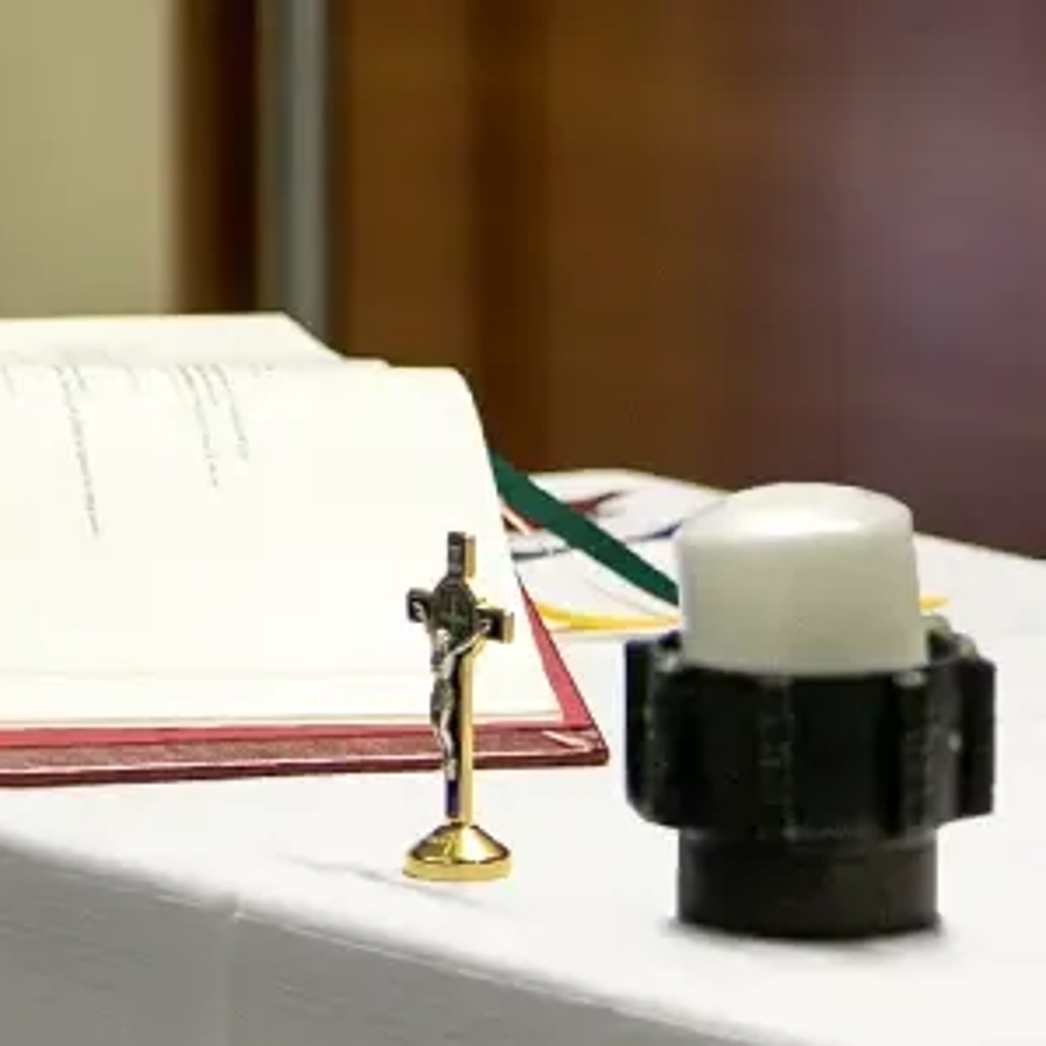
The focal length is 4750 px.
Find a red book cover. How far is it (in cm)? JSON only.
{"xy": [5, 753], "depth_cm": 161.1}
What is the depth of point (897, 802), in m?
1.338
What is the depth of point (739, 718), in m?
1.332
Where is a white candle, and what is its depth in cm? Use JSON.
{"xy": [802, 582], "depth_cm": 132.5}
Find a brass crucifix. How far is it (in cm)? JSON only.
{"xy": [456, 715], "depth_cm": 148.2}
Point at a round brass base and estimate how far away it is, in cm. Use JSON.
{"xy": [460, 855], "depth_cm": 145.3}
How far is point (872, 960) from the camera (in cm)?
134.9
